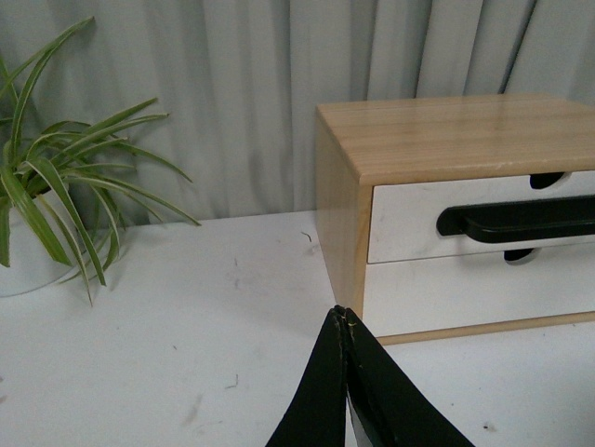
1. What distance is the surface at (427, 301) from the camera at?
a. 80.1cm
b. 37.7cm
b.
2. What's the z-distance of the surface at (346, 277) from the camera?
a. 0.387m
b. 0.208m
a.
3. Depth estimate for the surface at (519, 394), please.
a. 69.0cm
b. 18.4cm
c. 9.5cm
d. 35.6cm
d.
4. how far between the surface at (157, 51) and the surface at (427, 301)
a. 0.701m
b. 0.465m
b.
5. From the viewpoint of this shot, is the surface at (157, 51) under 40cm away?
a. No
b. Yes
a.
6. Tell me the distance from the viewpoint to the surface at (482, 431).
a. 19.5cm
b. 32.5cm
b.
